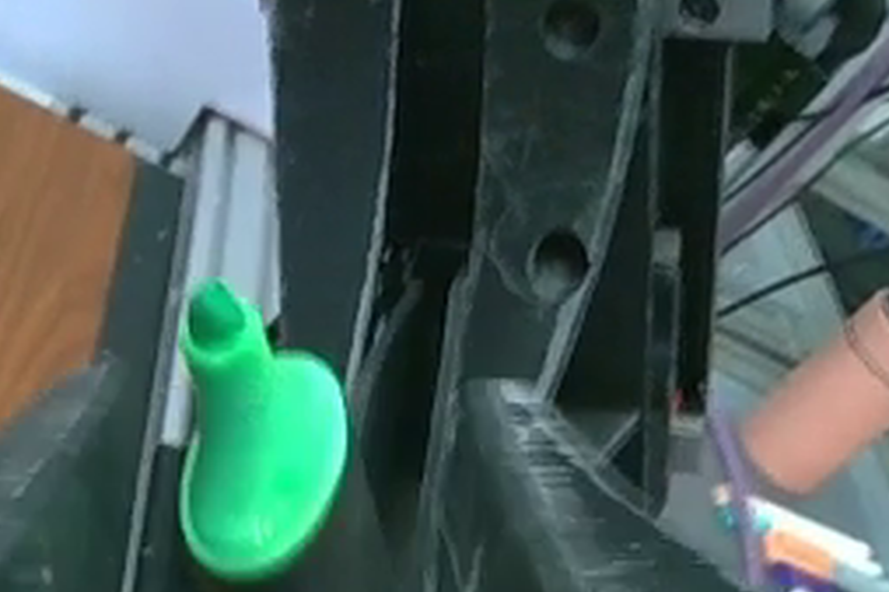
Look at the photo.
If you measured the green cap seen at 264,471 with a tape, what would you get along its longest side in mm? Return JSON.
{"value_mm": 23}
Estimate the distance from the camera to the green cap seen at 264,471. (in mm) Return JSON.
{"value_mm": 134}
